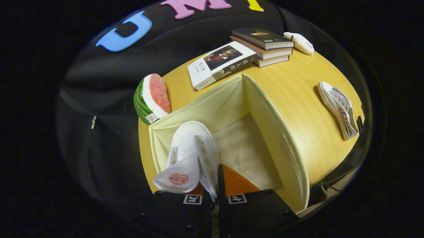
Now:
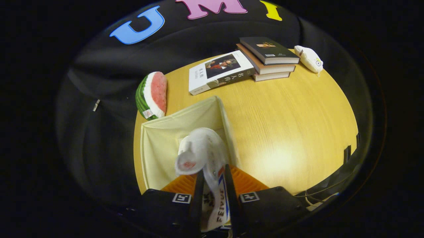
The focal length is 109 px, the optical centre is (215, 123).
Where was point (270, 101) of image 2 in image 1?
[281, 83]
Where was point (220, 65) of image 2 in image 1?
[221, 56]
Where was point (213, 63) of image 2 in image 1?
[212, 56]
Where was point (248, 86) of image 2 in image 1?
[254, 72]
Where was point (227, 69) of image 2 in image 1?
[229, 59]
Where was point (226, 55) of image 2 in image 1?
[223, 47]
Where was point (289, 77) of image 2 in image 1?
[289, 60]
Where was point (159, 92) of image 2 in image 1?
[160, 93]
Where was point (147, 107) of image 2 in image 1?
[150, 111]
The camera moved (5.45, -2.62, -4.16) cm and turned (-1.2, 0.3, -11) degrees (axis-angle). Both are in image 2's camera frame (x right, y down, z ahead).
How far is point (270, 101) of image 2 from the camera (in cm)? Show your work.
Match in image 1: (281, 83)
Lens distortion: too large to triangulate
Estimated depth ≈ 33.7 cm
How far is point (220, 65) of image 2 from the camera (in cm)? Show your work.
Match in image 1: (221, 56)
Lens distortion: too large to triangulate
Estimated depth ≈ 38.0 cm
